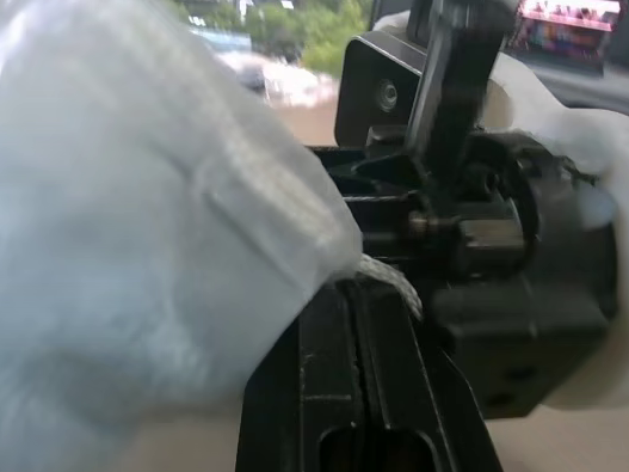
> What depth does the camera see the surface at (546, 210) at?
approximately 8.9 cm
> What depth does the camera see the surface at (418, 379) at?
approximately 6.1 cm
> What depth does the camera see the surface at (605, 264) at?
approximately 9.0 cm
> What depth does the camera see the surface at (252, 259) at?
approximately 6.9 cm
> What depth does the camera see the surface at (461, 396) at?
approximately 6.1 cm
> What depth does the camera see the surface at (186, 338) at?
approximately 6.5 cm
